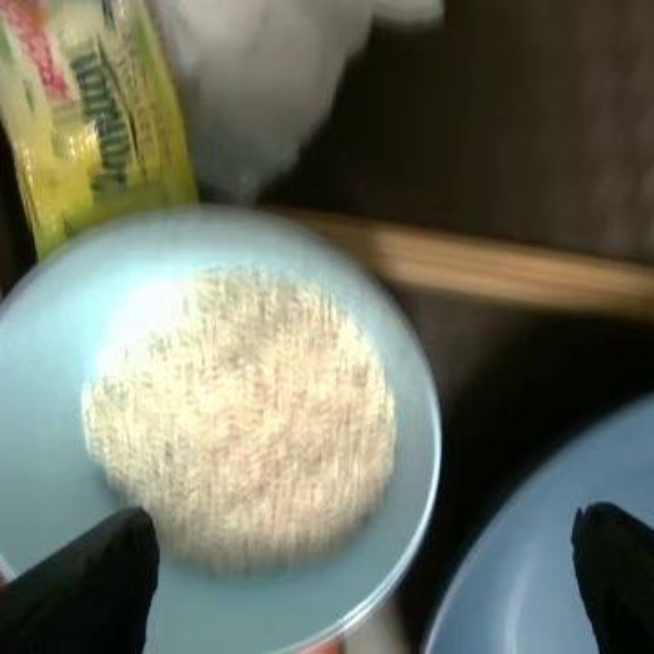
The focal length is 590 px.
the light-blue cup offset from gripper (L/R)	Left 0.092 metres.
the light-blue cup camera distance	0.166 metres.
